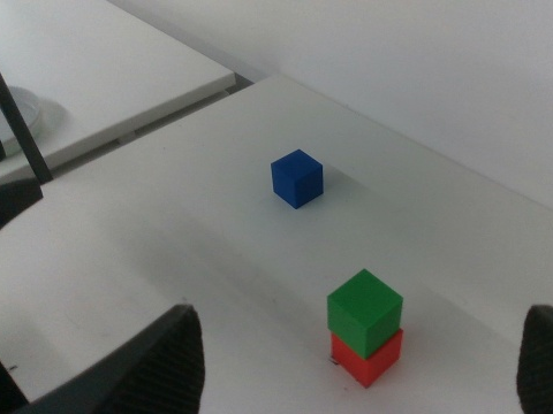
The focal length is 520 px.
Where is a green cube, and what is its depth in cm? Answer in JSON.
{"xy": [363, 304], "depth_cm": 45.7}
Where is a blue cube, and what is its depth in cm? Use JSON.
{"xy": [296, 168], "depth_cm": 67.2}
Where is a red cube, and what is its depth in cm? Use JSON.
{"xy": [369, 368], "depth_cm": 48.5}
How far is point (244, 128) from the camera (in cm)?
82.9
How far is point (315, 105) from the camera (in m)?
0.88
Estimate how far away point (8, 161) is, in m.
0.76
